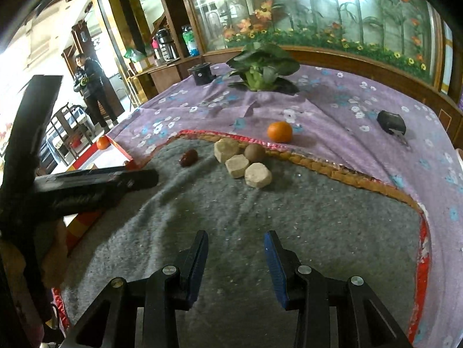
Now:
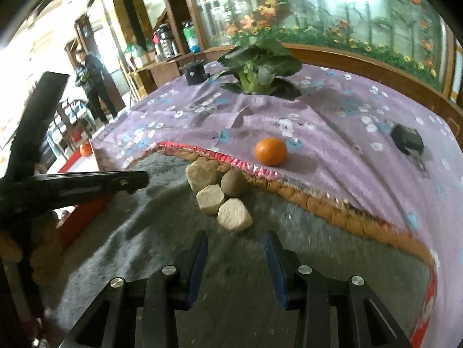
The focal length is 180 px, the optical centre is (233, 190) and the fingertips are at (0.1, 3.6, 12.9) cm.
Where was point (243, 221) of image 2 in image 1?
[266, 176]
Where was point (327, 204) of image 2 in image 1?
[327, 166]
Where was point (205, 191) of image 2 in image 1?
[232, 159]
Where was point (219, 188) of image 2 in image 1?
[244, 156]
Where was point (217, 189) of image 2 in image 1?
[242, 157]
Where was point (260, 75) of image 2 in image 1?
[265, 75]
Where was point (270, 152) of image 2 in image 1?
[279, 132]
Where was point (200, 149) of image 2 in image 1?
[220, 133]
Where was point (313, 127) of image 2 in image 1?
[311, 114]
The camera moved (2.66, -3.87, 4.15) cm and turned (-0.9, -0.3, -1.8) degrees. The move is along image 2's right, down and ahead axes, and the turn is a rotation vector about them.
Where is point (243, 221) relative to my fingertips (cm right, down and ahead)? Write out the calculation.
In image 1: (266, 176)
Lens distortion: small
Without the rotation = (266, 176) rotated by (0.9, 0.3, 1.8) degrees = (267, 174)
Parallax in y = 174 − 221 = -47 px
Pixels from centre = 174 − 190 = -16 px
Depth = (focal length × move down − pixels from centre × move ahead) ÷ parallax = (180 × (-3.87) − (-16) × 4.15) ÷ (-47) = (-696.6 − (-66.4)) ÷ (-47) = -630.2 ÷ (-47) = 13.4 cm
Right of the camera = (x − centre x) × depth ÷ focal length = (243 − 233) × 13.4 ÷ 180 = 0.7 cm
Down from the camera = (y − centre y) × depth ÷ focal length = (221 − 190) × 13.4 ÷ 180 = 2.3 cm
Offset = (right, down, depth) − fingertips = (0.7, 2.3, 13.4) − (0.1, 3.6, 12.9) = (0.6, -1.3, 0.5) cm
Between the fingers? maybe
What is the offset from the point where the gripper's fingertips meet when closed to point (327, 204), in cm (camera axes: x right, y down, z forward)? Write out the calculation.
In image 1: (327, 166)
Lens distortion: too large to triangulate
Depth by eye ≈ 13.9 cm
Right of the camera ≈ 8.0 cm
Down from the camera ≈ 1.2 cm
Offset = (right, down, depth) − fingertips = (8.0, 1.2, 13.9) − (0.1, 3.6, 12.9) = (7.9, -2.4, 1.0) cm
Between the fingers? no
